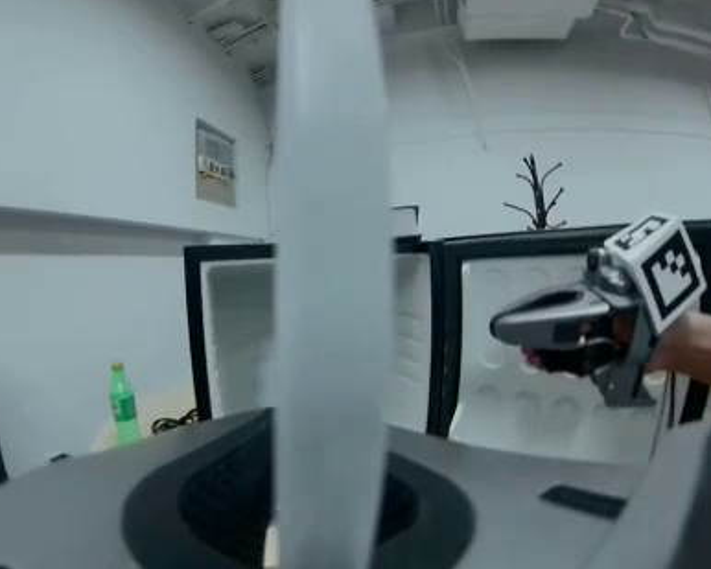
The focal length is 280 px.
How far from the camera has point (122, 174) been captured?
94.0cm

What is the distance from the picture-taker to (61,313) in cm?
74.9

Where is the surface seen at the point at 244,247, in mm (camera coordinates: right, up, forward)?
(-149, 50, 352)

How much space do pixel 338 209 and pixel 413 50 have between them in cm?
275.4

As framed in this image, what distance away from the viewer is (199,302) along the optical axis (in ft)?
1.066

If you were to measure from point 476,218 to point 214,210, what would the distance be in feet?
6.059

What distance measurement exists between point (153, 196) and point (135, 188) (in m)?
0.117

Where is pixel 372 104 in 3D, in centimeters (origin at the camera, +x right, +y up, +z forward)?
(0.6, 4.6, 6.4)

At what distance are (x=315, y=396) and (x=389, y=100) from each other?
8.277 feet

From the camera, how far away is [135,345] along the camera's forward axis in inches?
44.18

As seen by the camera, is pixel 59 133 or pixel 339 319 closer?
pixel 339 319

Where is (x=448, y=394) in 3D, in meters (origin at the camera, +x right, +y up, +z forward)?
(0.162, -0.186, 0.463)

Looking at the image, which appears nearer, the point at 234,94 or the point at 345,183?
the point at 345,183

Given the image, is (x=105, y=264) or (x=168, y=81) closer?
(x=105, y=264)

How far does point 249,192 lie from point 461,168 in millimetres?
1653

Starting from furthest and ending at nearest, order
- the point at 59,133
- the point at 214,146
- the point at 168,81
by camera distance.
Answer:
the point at 214,146, the point at 168,81, the point at 59,133

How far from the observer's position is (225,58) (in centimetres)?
165.6

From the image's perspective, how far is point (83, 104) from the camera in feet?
2.260

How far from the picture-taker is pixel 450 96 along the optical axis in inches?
76.84

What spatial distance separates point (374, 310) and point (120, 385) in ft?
2.406

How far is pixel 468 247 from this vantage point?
1.417 feet

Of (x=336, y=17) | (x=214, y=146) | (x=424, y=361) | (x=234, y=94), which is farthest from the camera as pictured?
(x=234, y=94)

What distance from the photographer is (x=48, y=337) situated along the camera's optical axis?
27.06 inches
